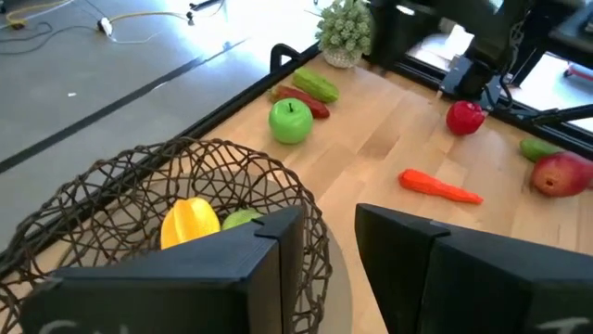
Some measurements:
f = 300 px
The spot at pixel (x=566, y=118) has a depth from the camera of 25.4 in.
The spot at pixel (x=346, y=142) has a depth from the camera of 23.8 in.
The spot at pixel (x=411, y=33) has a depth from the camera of 13.5 in.
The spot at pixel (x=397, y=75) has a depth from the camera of 32.1 in.
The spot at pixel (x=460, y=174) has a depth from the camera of 23.2 in.
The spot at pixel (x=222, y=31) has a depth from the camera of 106.1 in.
